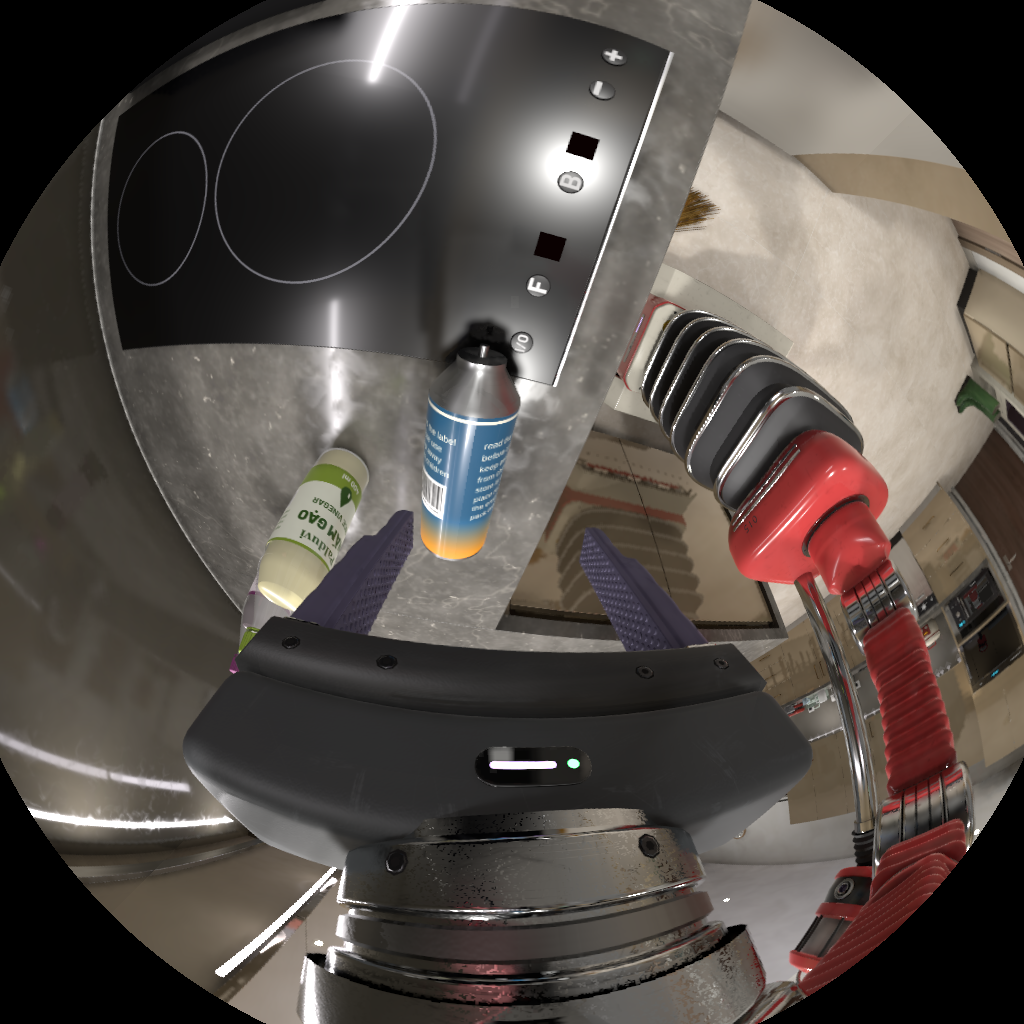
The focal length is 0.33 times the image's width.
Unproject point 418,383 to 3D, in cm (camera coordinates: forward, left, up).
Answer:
(26.0, 7.7, 10.5)

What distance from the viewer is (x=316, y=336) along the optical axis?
21.9cm

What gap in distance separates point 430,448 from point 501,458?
53 millimetres

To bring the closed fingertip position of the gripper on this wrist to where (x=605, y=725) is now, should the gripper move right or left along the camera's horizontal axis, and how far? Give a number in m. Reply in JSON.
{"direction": "right", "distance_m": 0.026}

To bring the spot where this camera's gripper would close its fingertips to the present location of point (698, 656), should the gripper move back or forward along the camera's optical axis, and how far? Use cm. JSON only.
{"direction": "back", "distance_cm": 13.2}

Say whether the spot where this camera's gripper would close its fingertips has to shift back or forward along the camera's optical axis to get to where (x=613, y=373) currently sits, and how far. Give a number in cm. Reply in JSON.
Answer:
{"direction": "forward", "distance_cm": 4.3}

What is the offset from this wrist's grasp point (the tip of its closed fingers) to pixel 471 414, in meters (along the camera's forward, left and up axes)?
(0.002, 0.018, 0.077)

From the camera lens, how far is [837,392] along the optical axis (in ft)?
3.310

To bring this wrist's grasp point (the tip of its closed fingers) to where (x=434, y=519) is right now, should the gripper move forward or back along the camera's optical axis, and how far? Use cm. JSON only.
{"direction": "forward", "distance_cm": 7.9}

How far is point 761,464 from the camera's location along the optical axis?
534 millimetres

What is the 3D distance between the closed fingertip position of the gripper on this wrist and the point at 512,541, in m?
0.195

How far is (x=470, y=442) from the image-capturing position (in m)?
0.225

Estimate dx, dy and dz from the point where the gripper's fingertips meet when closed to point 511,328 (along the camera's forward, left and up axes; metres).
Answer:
(0.016, -0.008, 0.148)

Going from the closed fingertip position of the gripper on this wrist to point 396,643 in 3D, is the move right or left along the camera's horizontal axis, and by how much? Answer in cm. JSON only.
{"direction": "left", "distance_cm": 1.9}

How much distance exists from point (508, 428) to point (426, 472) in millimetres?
76

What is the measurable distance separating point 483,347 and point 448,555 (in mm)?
189

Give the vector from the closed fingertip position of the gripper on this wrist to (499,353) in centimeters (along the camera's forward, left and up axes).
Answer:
(1.5, 0.1, 12.7)

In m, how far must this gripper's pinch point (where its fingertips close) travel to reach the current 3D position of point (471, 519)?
0.081

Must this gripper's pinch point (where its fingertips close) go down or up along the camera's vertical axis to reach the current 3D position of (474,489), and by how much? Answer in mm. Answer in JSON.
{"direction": "up", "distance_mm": 33}

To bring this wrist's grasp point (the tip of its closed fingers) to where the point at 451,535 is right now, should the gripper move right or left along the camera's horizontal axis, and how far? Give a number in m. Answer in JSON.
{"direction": "left", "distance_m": 0.045}
